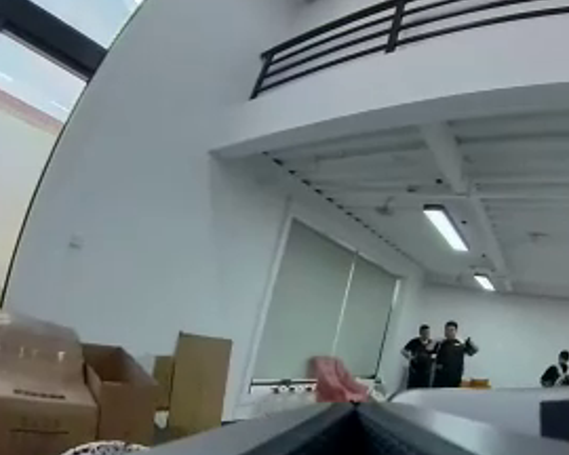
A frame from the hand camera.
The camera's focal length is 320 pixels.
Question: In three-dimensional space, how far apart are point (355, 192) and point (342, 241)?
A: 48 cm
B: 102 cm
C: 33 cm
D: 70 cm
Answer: B

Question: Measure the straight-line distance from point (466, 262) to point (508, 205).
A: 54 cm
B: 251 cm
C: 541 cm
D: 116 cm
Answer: B

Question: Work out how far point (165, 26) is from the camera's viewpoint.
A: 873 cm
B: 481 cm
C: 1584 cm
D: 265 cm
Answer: D

